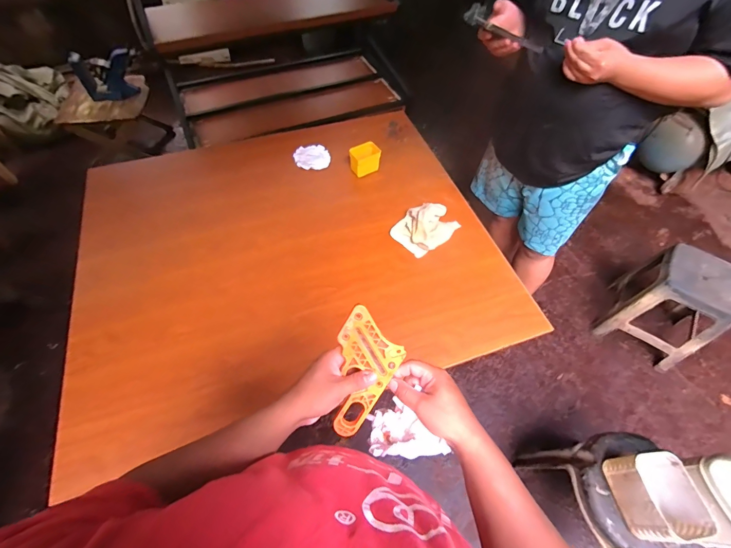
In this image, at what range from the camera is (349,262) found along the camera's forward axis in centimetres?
119.4

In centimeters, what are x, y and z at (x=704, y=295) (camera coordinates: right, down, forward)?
(125.7, 8.1, 130.7)

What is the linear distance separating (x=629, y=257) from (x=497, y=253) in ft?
3.88

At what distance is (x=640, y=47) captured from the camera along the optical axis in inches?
30.55

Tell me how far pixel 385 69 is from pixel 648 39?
5.419ft

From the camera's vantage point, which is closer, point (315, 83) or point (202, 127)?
point (202, 127)

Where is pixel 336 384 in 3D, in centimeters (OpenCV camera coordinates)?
(-3.8, 14.4, 45.9)

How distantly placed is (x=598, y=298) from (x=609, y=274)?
20.0cm

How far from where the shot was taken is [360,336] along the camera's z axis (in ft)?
1.54

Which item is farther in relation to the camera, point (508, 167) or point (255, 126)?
point (255, 126)

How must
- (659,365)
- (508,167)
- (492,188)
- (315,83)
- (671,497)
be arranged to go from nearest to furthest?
(671,497) < (508,167) < (492,188) < (659,365) < (315,83)

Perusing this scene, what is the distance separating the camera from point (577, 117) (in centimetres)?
88.7

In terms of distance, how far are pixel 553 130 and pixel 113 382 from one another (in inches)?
53.07

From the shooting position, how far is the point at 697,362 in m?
1.61

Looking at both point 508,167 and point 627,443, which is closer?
point 627,443

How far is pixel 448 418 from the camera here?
43.8 cm

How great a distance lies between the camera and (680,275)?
4.310 feet

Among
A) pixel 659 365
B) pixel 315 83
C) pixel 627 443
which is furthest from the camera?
pixel 315 83

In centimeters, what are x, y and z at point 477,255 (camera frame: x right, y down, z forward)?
(38.3, -6.4, 120.0)

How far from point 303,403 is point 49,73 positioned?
8.675 ft

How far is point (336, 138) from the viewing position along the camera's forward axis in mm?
1535

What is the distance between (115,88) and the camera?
1.79 metres

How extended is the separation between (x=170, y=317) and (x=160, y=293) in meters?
0.10
